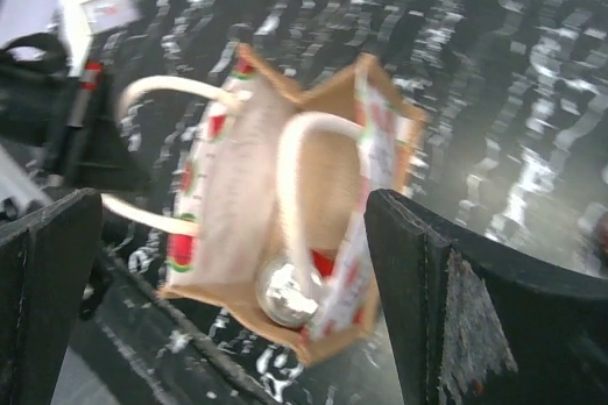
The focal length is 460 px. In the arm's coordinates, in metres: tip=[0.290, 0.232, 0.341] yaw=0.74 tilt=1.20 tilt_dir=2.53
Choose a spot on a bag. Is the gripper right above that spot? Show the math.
Bag: at (237, 163)
Spot straight below the gripper: (409, 240)
Offset right in the image ≈ -0.132 m
Offset up in the image ≈ 0.070 m
Image right, in the arm's axes = (cos(yaw), sin(yaw)) = (cos(0.74), sin(0.74)) = (0.738, 0.674)
Image up, in the arm's axes = (-sin(yaw), cos(yaw)) = (-0.674, 0.738)
Move = offset right × image right + offset up × image up = -0.132 × (0.738, 0.674) + 0.070 × (-0.674, 0.738) = (-0.145, -0.037) m
New position = tip + move = (0.290, 0.232) + (-0.145, -0.037) = (0.145, 0.195) m
Distance to move = √((-0.145)² + (-0.037)²) = 0.150 m
Lined up (within 0.02 m)? 0.150 ≥ 0.02, so no
